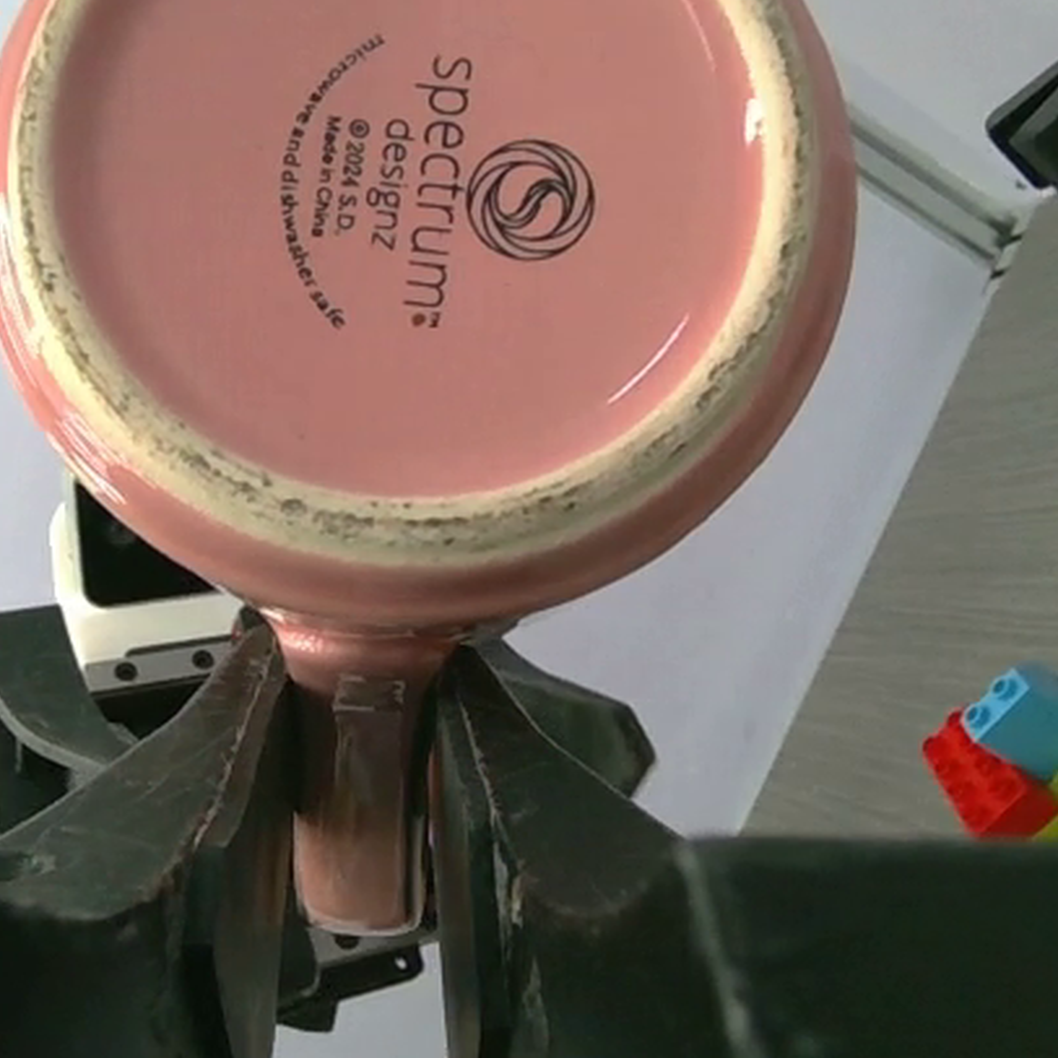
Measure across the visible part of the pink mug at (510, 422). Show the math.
True size ≈ 6.9 cm
Edges: (40, 422), (788, 422)
Apparent size = 788 − 40 = 748 px
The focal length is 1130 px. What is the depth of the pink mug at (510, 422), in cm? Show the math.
Distance from the camera = focal length × true size / apparent size = 1130 × 6.9 / 748 = 10.4 cm
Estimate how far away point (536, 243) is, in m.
0.10
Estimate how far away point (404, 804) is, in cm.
13.2
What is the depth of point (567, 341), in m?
0.10
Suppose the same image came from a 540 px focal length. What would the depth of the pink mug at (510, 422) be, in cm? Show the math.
Distance from the camera = focal length × true size / apparent size = 540 × 6.9 / 748 = 5.0 cm
